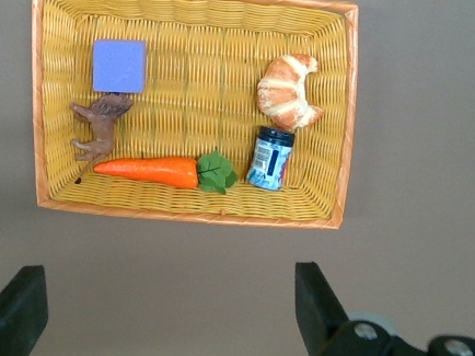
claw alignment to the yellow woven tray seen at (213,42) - right by 33 millimetres / up by 110 millimetres
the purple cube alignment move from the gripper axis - left by 84 millimetres / up by 86 millimetres
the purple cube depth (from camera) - 508 millimetres
